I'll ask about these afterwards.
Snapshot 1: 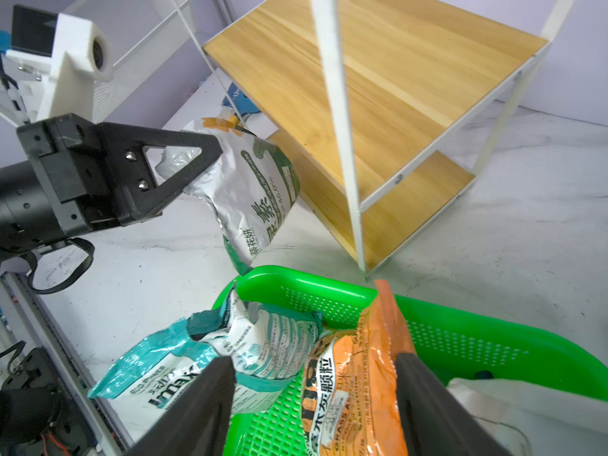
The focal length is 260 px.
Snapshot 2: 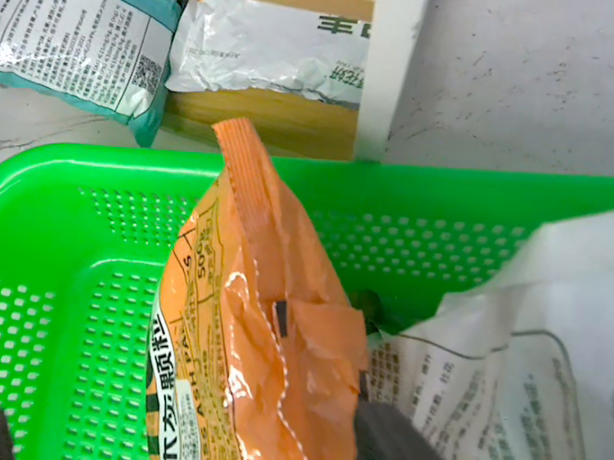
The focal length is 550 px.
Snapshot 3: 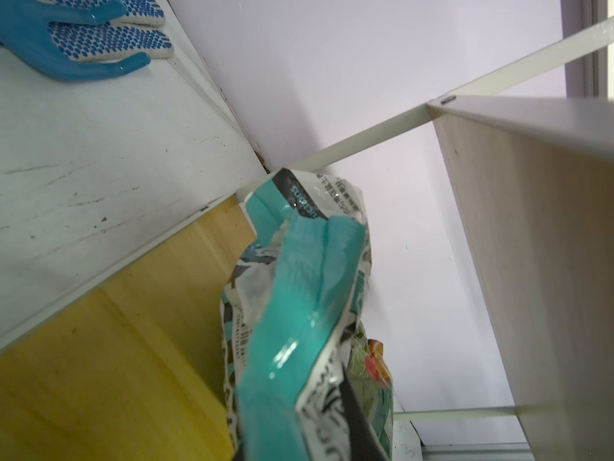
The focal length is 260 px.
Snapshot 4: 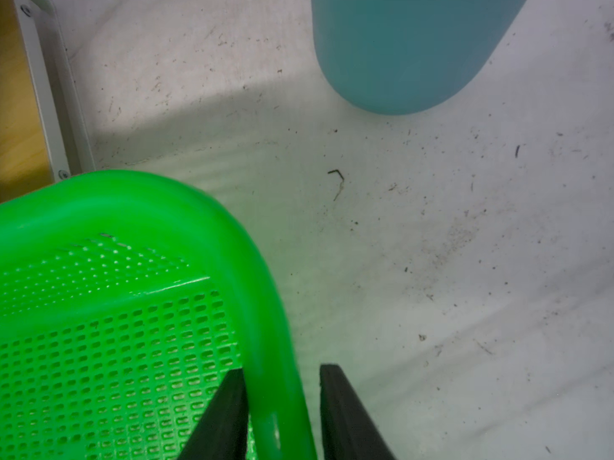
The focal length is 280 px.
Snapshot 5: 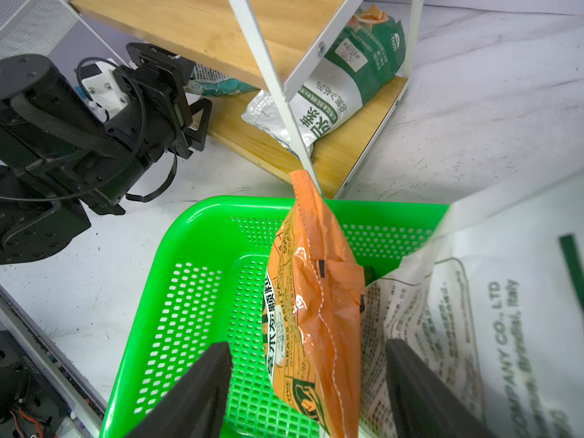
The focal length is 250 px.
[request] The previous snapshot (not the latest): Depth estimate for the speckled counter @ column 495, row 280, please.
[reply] It's 16.5 cm away.
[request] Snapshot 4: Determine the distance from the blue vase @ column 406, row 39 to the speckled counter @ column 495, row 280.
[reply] Straight line: 12.4 cm.
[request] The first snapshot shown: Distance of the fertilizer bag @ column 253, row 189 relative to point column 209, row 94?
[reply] Looks like 50.7 cm.
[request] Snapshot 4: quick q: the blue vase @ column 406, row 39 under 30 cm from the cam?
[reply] Yes.
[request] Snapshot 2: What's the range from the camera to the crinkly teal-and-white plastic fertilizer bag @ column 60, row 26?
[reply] Estimated at 27.4 cm.
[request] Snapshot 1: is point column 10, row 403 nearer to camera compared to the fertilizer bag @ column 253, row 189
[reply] No.
